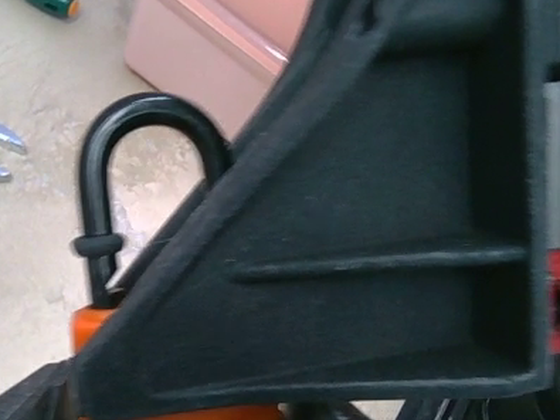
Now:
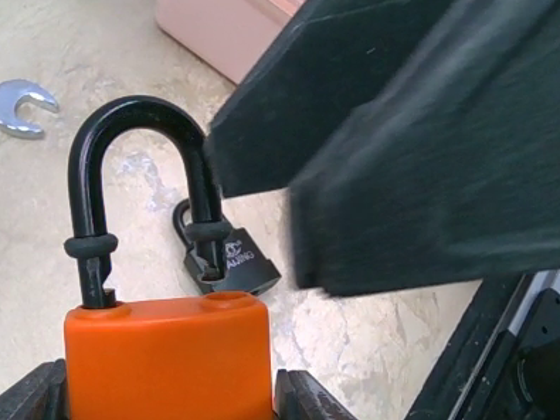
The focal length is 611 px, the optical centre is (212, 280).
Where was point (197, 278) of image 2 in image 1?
hidden
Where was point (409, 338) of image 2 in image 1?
hidden
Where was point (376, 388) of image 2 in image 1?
out of view
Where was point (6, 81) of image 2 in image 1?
out of view
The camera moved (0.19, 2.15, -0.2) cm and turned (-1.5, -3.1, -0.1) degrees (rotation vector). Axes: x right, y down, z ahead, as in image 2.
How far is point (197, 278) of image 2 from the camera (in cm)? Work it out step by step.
In image 1: hidden, so can't triangulate
Estimated depth ≈ 44.1 cm
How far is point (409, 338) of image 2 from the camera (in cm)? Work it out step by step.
In image 1: hidden, so can't triangulate
Estimated depth ≈ 49.5 cm
